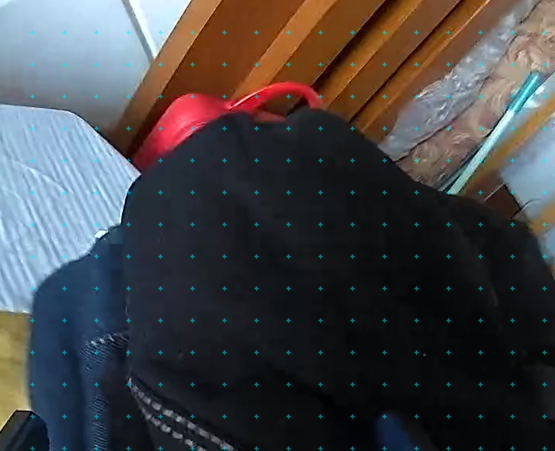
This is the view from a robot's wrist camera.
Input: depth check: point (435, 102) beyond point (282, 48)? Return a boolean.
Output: True
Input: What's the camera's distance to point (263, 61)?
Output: 0.614 m.
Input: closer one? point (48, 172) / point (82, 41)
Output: Point (48, 172).
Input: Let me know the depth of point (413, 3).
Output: 0.596 m.
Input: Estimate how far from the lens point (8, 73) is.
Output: 0.544 m.
